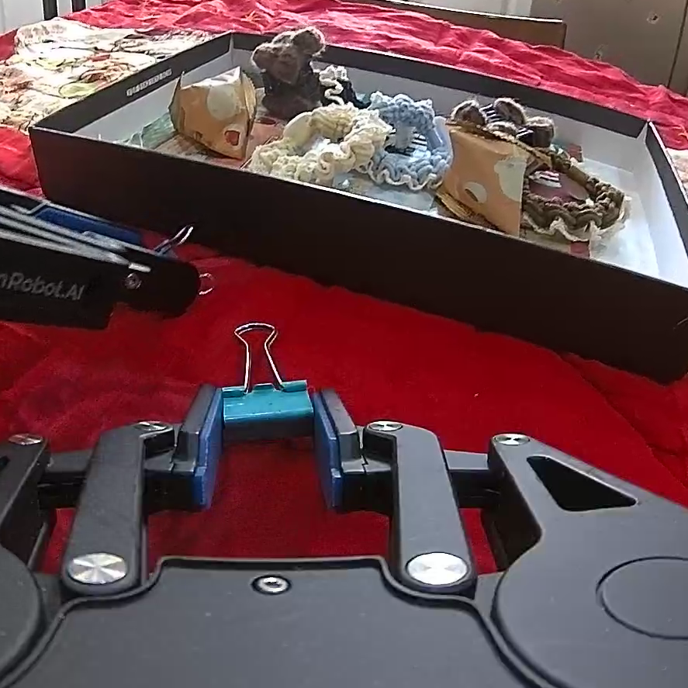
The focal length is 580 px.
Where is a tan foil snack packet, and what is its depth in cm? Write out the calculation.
Location: (215, 113)
Edge pixels: (174, 99), (254, 117)
Span in pixels = sqrt((254 - 174)^2 + (117 - 99)^2) = 82 px
Actual span ≈ 4.6 cm
Distance from the camera = focal length * actual span / span in pixels = 580 * 4.6 / 82 = 32.5 cm
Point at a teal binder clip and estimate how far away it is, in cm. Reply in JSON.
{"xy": [254, 410], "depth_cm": 13.1}
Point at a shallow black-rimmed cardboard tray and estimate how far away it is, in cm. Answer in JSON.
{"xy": [641, 305], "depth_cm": 17.8}
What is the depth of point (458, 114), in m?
0.311
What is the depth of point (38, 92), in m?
0.425
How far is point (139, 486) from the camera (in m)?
0.075
